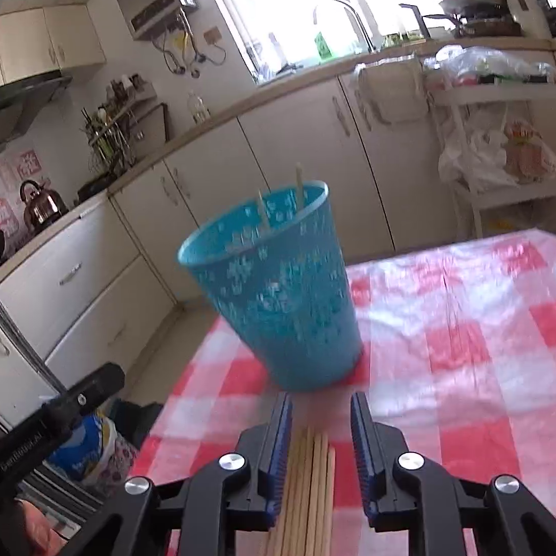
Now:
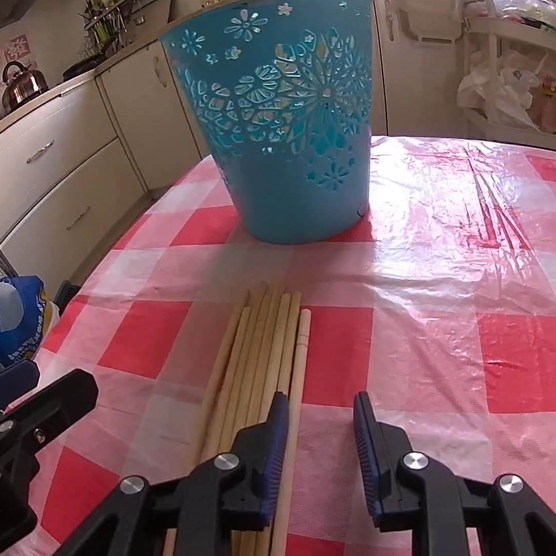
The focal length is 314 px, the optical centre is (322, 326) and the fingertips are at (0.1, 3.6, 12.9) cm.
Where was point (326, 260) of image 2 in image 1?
[335, 405]
